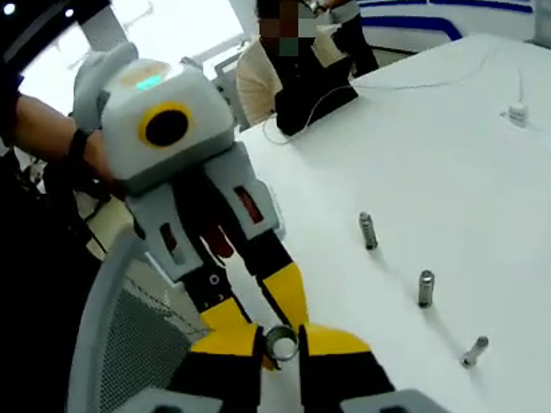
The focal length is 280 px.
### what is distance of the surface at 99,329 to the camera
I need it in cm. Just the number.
23.5

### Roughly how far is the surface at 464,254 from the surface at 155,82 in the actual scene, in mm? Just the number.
340

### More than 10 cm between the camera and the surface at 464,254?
yes

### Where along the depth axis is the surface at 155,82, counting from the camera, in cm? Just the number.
11.4

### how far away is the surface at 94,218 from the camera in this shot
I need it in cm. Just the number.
303.7

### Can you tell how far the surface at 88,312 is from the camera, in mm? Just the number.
239

